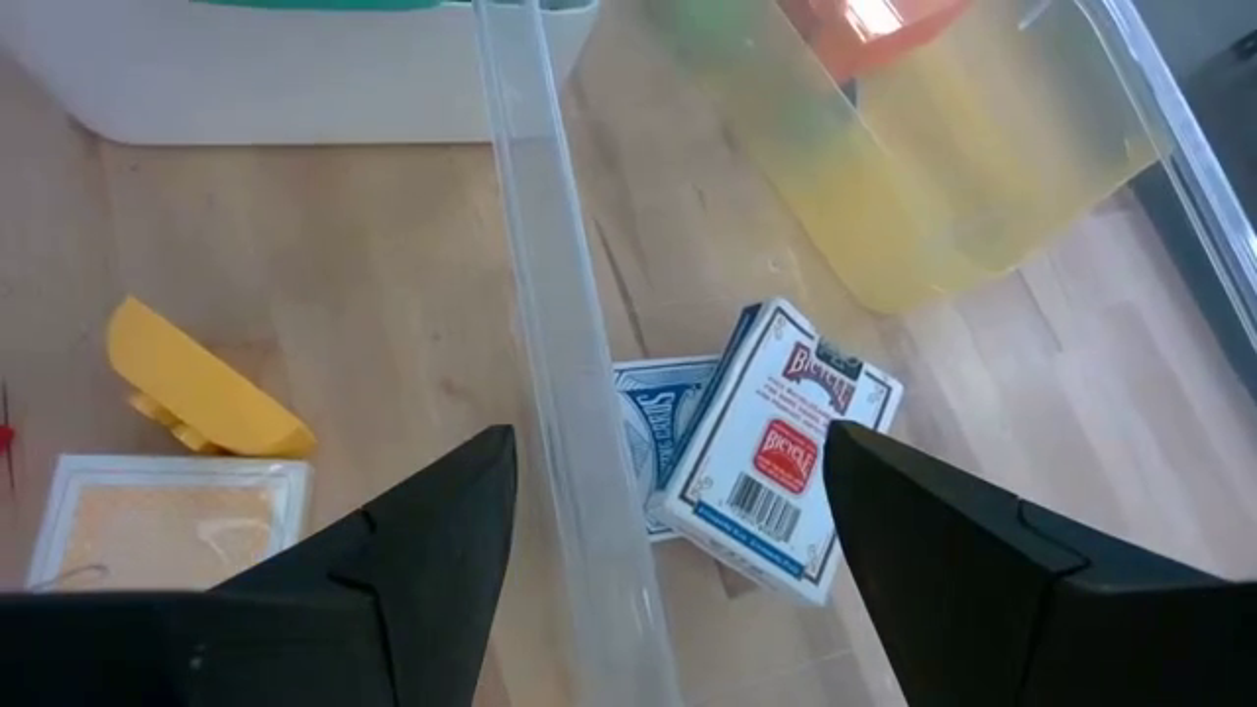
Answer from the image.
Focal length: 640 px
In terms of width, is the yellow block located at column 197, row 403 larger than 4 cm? No
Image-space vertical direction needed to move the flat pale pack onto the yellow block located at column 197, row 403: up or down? up
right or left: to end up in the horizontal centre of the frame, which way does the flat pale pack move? right
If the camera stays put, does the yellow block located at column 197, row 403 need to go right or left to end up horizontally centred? right
